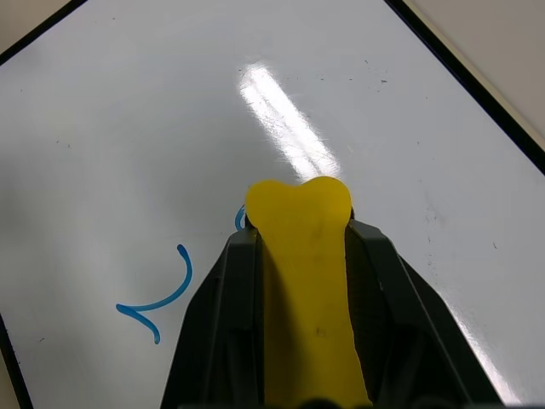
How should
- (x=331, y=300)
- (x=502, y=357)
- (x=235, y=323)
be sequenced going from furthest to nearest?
(x=502, y=357)
(x=331, y=300)
(x=235, y=323)

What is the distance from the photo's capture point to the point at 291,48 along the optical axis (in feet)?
0.549

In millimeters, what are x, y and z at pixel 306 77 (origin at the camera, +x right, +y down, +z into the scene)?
(19, -62, 164)

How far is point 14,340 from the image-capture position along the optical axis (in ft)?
0.580

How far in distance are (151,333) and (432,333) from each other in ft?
0.454

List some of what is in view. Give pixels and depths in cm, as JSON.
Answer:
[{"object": "eraser", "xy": [301, 256], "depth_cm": 9.1}]

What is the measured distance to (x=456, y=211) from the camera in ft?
0.459

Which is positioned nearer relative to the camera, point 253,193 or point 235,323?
point 235,323

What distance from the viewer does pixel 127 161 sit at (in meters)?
0.179

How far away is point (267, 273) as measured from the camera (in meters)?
0.092

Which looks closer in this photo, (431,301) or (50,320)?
(431,301)

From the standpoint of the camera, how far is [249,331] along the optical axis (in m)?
0.062

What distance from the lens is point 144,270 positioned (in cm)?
16.7

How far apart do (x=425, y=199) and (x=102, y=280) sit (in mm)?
161

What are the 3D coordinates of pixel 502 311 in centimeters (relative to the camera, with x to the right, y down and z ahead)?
(9.2, 4.2, 13.1)

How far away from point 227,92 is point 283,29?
4.3 centimetres

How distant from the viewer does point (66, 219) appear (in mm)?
183
